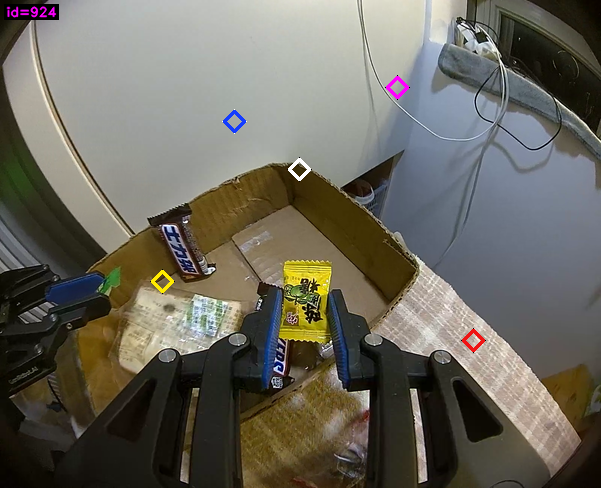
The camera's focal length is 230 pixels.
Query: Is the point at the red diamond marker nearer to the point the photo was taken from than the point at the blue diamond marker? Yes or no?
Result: Yes.
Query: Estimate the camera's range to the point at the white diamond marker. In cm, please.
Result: About 21.6 cm.
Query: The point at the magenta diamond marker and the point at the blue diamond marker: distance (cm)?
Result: About 35.3 cm.
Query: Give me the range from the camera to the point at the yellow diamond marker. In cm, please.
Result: About 20.8 cm.
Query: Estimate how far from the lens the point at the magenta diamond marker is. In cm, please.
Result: About 37.3 cm.
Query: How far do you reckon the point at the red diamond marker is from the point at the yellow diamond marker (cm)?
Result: About 31.3 cm.
